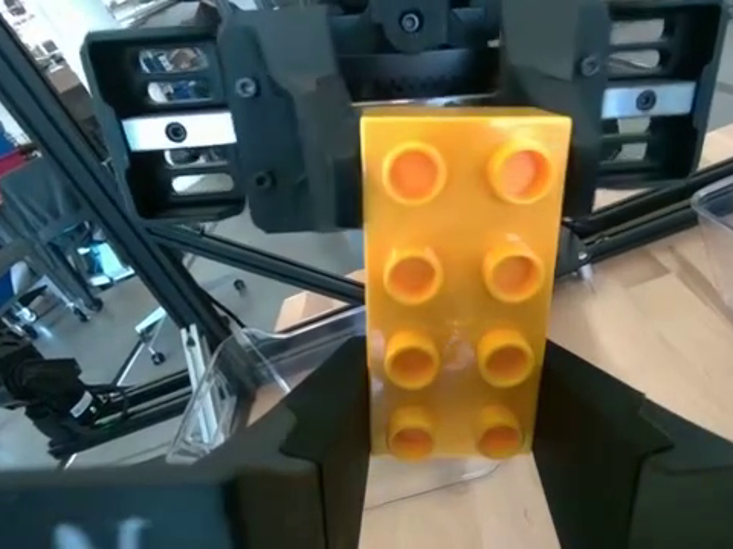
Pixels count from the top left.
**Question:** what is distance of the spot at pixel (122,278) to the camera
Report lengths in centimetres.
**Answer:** The depth is 267.2cm.

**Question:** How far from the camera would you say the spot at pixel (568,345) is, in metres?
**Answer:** The depth is 0.436m.

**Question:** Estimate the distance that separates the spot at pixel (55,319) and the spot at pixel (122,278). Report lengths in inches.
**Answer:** Close to 63.1in.

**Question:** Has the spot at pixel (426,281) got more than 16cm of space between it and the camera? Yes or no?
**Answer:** no

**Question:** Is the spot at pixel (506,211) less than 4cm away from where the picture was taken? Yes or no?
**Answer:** no

